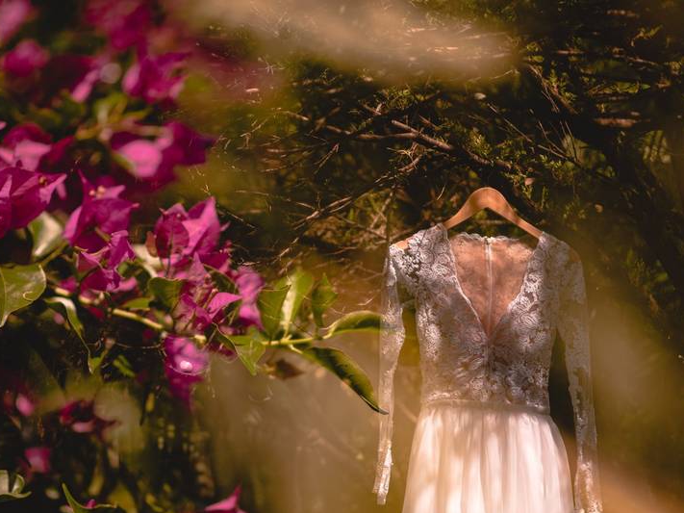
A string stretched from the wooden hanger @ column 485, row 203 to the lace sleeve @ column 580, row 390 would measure 49 centimeters.
